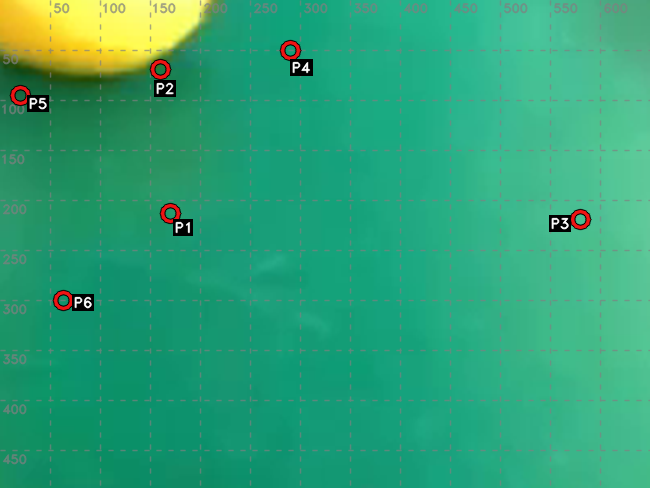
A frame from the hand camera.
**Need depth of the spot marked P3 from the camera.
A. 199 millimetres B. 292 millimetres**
B.

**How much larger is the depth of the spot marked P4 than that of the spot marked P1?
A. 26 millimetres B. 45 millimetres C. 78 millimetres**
B.

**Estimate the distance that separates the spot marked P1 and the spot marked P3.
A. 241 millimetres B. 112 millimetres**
B.

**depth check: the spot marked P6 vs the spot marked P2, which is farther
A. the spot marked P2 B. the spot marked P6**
A.

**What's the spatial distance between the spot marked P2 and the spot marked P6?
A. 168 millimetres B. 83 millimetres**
B.

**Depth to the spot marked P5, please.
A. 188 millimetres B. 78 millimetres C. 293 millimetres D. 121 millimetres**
C.

